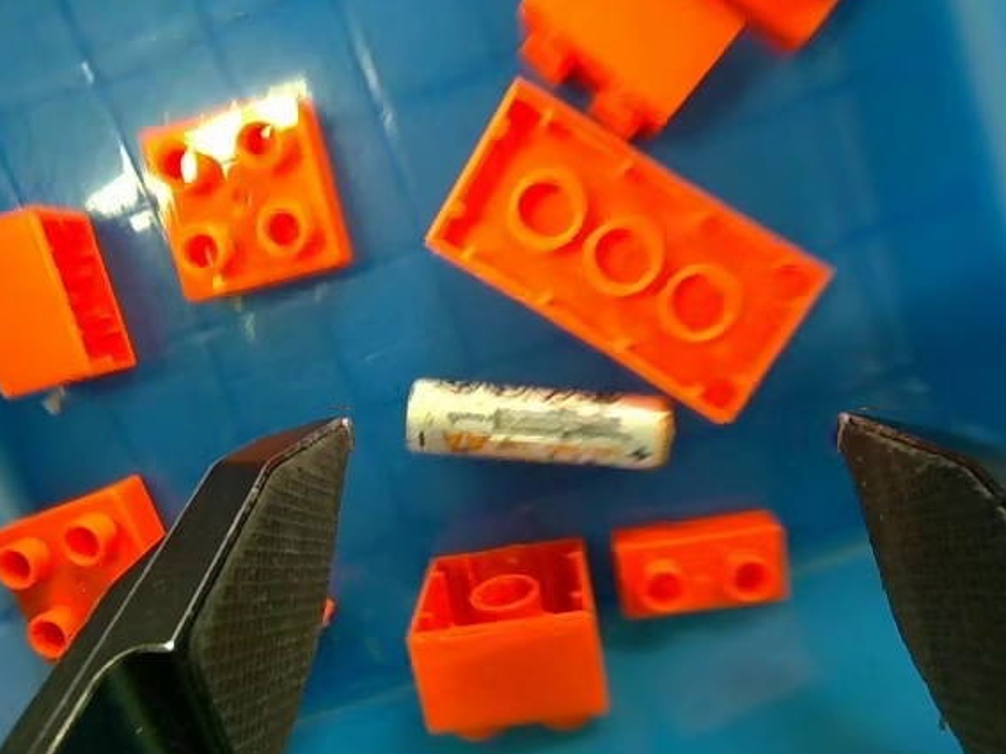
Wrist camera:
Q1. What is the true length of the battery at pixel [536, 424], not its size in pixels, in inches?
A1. 1.9in

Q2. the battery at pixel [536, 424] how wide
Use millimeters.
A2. 13mm

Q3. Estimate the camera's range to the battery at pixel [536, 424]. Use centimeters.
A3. 12.6cm

